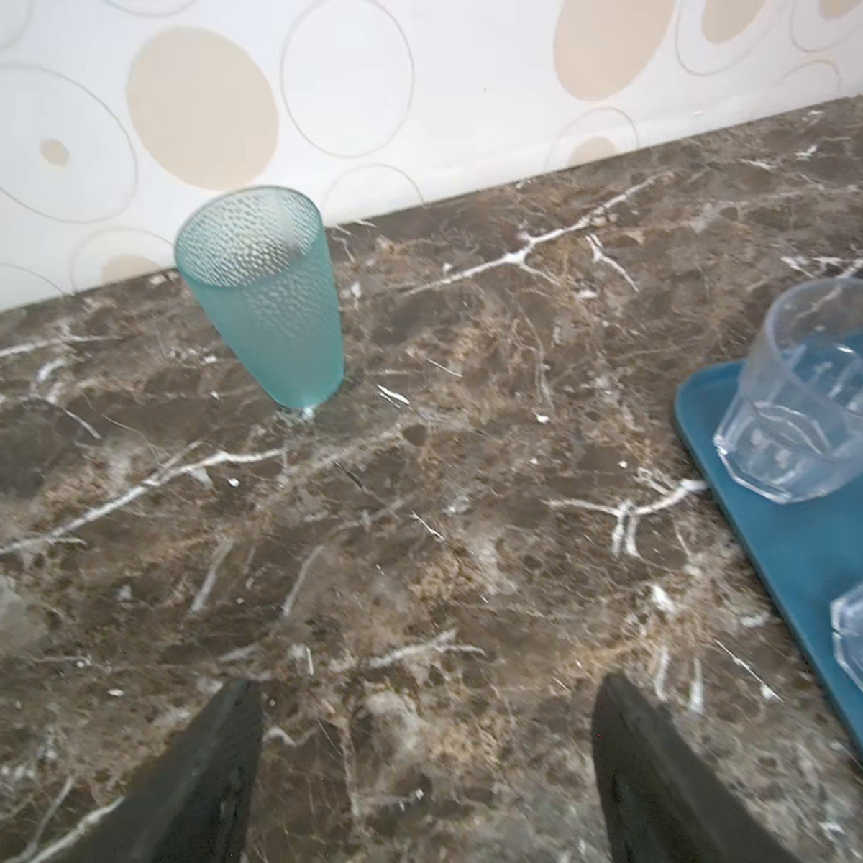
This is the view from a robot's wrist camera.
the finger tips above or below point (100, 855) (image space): Above
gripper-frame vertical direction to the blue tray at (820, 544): Down
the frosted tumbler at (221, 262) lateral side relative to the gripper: Left
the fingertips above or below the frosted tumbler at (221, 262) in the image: Below
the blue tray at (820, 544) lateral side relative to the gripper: Right
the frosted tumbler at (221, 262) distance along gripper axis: 0.230 meters
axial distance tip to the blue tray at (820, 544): 0.148 meters
